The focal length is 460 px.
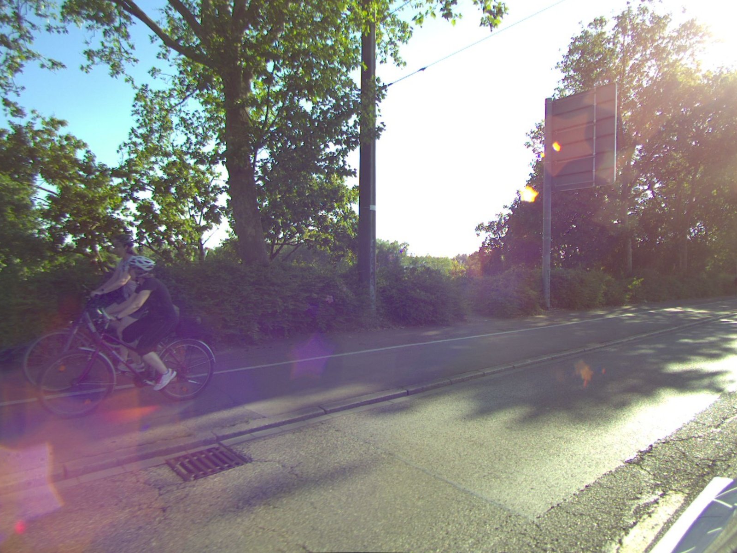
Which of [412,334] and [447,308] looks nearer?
[412,334]

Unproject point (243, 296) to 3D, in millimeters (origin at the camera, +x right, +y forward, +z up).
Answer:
(-2374, 8612, -366)

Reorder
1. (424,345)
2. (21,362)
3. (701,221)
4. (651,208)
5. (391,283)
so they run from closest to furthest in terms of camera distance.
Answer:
(21,362) < (424,345) < (391,283) < (651,208) < (701,221)

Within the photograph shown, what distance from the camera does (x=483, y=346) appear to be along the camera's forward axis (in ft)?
28.8

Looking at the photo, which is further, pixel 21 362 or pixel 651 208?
pixel 651 208

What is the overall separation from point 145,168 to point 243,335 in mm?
11583

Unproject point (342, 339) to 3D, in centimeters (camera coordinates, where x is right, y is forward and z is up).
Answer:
(-51, 896, -120)

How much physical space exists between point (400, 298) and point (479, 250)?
50.6ft

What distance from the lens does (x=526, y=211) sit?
26859 mm

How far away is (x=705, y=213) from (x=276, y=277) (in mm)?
43169

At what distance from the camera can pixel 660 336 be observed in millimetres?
11163

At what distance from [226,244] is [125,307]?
4.58 meters

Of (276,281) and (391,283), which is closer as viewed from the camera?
(276,281)

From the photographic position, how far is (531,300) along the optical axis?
16023 millimetres

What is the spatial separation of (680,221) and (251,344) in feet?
125

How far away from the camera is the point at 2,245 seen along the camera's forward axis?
7236 millimetres

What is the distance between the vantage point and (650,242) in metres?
30.7

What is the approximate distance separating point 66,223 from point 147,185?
552cm

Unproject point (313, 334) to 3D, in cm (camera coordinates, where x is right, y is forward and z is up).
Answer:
(-113, 936, -115)

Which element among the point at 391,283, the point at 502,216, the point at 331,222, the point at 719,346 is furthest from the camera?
the point at 502,216

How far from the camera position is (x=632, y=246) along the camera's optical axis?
27892mm

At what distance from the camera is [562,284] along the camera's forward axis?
18.5 meters

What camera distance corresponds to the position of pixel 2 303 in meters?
6.35
